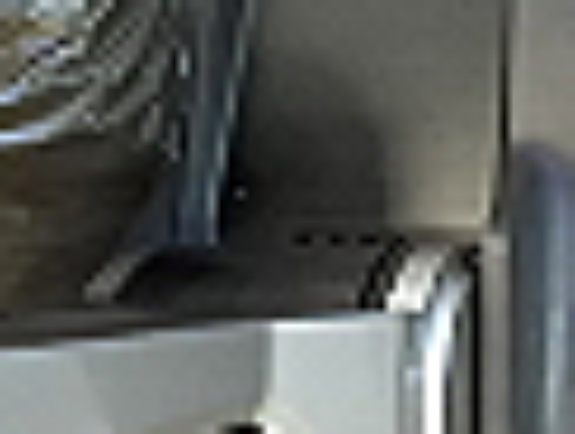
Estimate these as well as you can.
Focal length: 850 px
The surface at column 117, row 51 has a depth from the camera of 34.4 centimeters.
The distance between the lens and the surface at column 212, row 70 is 44.5 centimeters.
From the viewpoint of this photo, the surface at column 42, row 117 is 32.6 centimeters away.
